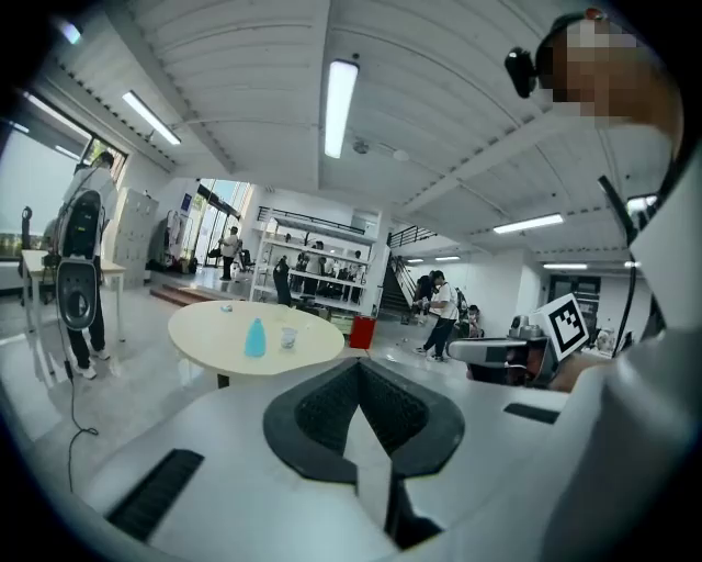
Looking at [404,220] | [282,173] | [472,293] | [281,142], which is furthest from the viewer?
[472,293]

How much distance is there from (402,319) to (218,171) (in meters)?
5.292

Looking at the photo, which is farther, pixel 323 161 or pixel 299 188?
pixel 299 188

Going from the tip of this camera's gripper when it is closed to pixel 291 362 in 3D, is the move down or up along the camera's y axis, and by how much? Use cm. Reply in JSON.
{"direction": "down", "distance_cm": 27.4}

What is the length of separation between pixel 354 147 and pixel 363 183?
140.2 cm

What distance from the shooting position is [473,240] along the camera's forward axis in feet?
12.299

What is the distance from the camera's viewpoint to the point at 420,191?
8.757 feet

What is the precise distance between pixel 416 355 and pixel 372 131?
3492 millimetres

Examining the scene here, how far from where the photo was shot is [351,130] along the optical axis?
1.621 m

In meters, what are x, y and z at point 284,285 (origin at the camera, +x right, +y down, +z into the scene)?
(-0.957, 0.090, 2.180)

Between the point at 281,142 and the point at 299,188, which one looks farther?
the point at 299,188

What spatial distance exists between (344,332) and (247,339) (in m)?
2.394

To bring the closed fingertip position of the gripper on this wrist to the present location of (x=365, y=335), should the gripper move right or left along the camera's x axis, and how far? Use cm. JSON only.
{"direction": "right", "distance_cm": 18.2}

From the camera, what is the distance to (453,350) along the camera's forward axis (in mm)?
188

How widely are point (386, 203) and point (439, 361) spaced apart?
10.750ft

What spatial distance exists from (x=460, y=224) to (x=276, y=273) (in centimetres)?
397.9

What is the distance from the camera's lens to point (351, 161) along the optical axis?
229.7 cm

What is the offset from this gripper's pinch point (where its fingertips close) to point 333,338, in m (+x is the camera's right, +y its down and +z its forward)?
(-0.127, 0.298, 0.835)

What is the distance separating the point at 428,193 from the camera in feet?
8.340

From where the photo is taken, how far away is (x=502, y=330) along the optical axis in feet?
11.481

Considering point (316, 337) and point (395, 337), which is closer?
point (316, 337)

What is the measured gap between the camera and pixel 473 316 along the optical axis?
3.901 metres

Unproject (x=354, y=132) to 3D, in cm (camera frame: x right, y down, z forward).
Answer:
(0.8, -182.1, 165.2)

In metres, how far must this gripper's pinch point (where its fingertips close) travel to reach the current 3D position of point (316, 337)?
0.869

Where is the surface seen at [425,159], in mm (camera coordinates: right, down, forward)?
(957, -1621, 1856)

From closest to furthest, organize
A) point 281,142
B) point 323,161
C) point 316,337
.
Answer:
1. point 316,337
2. point 281,142
3. point 323,161

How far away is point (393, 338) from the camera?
3422 mm
